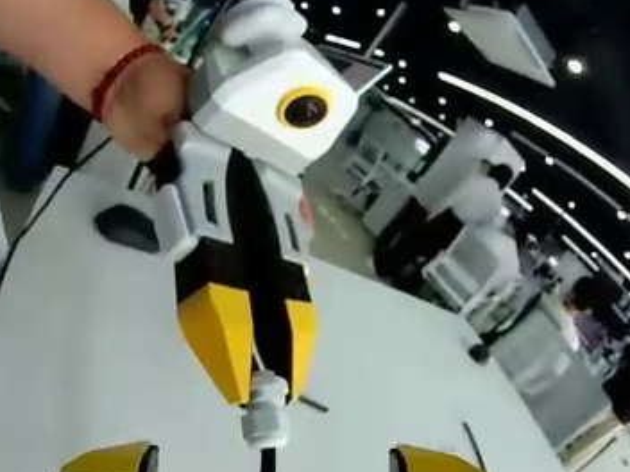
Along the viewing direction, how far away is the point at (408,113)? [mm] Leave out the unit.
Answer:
5027
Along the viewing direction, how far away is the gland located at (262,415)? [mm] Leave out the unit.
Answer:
127
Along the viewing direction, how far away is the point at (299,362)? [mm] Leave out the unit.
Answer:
158
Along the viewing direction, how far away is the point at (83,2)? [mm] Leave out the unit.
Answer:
179
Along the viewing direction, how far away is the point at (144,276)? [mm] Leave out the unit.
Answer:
411
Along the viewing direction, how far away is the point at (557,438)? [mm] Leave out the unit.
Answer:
840
